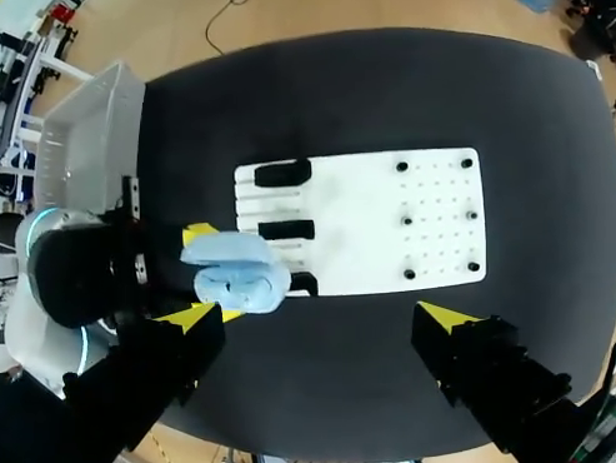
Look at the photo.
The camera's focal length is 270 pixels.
Distance from camera: which is greater, the case near (239, 273) or the surface at (289, 19)? Reply in plain English. -> The more distant is the surface at (289, 19).
distance camera the surface at (288, 257)
Reply in plain English. -> About 30.7 cm.
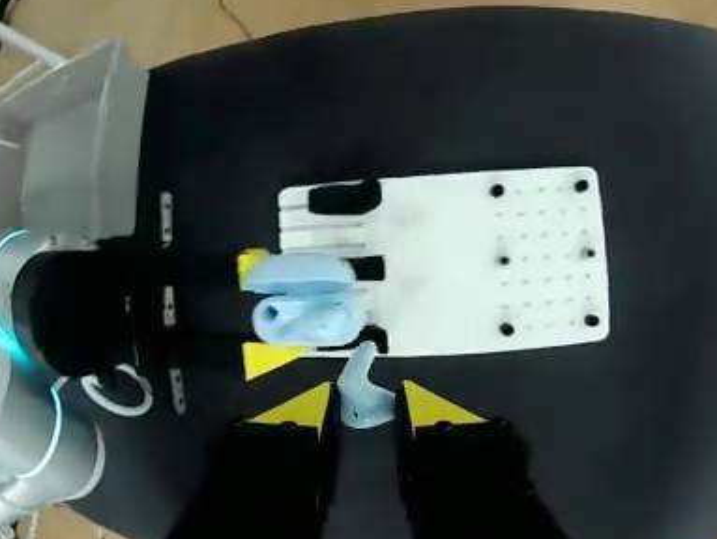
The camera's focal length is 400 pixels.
Distance from camera: which is greater, the small pale blue earbud near (360, 388) or the case near (307, 298)? Reply in plain English. -> The more distant is the case.
distance camera the surface at (538, 193)
Reply in plain English. -> About 31.8 cm.
